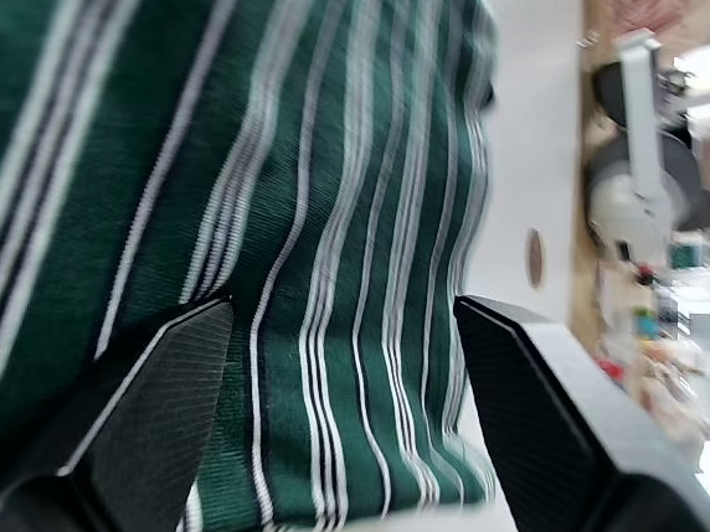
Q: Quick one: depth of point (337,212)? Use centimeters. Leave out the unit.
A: 11.6
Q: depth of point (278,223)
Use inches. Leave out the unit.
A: 3.9
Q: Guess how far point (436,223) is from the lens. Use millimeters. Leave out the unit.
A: 156
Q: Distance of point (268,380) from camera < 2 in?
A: no
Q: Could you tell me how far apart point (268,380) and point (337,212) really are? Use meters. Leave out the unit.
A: 0.053
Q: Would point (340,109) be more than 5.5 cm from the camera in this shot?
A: yes
